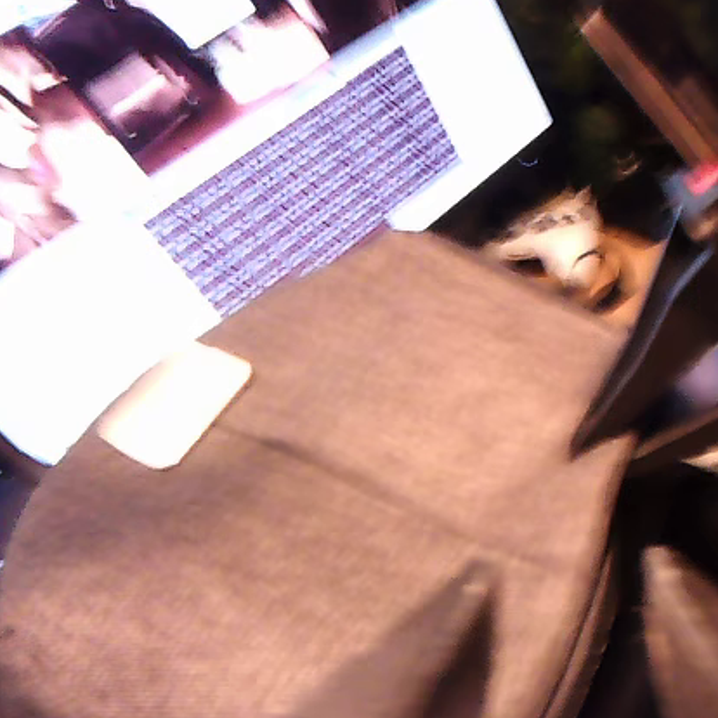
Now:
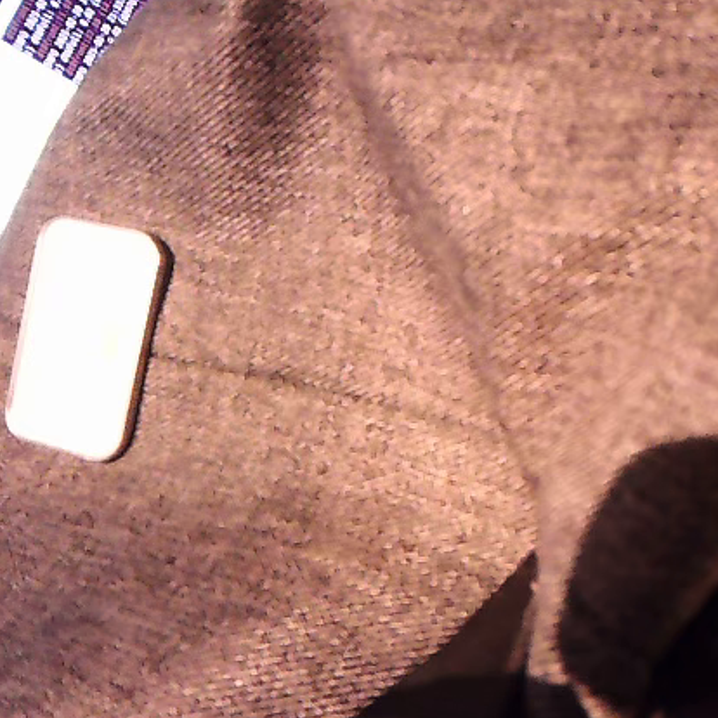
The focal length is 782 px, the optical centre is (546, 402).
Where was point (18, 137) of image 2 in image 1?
[126, 260]
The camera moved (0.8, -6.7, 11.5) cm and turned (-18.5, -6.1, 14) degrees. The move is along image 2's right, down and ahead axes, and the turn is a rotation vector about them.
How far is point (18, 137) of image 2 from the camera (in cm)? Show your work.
Same point in image 1: (126, 260)
Lens distortion: small
Without the rotation = (126, 260) rotated by (18.5, 6.1, -14) degrees = (141, 98)
Disparity in x = 141 - 18 = 123 px
Pixels from centre = 141 - 546 = -405 px
Depth = (focal length × move right - pixels from centre × move ahead) / disparity = (782 × 0.8 - (-405) × 11.5) / 123 = (625.6 - (-4657.5)) / 123 = 5283.1 / 123 = 43.0 cm
